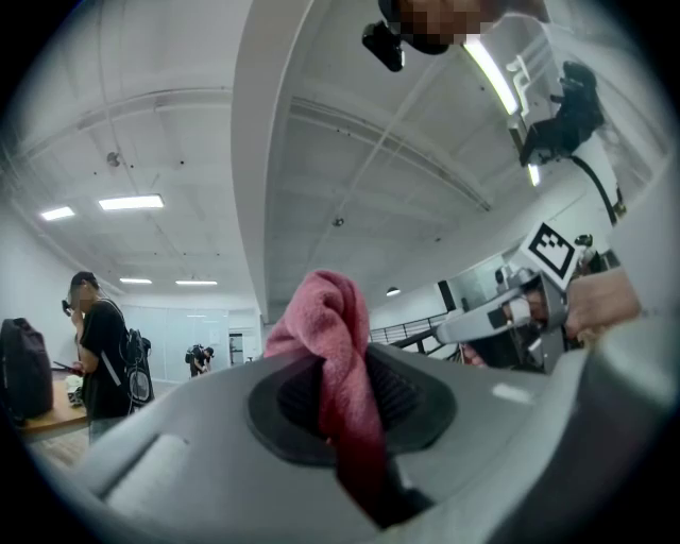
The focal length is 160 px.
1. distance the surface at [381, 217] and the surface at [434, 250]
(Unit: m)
3.01 metres
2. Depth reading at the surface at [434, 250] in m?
5.39 metres
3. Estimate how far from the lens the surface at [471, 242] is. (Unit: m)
4.25 metres
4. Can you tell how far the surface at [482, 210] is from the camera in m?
3.78 metres
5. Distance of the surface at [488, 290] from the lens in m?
4.80 metres
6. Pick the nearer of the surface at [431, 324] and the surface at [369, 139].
the surface at [369, 139]
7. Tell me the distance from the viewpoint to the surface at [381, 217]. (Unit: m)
3.76 metres
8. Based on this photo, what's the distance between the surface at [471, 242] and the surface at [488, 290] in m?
2.37 metres
